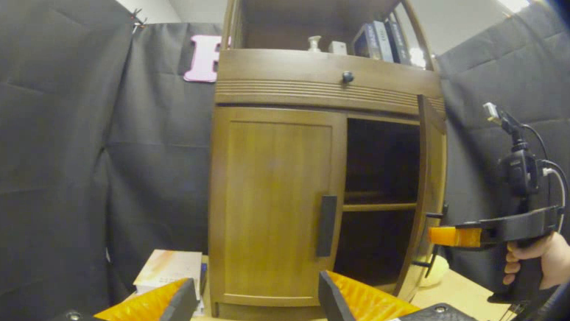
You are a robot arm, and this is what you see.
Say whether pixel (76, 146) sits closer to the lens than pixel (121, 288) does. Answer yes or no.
Yes.
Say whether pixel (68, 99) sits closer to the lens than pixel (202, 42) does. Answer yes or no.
Yes.
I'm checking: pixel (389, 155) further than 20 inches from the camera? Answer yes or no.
Yes.
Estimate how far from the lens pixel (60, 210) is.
Roughly 22.1 inches from the viewpoint.
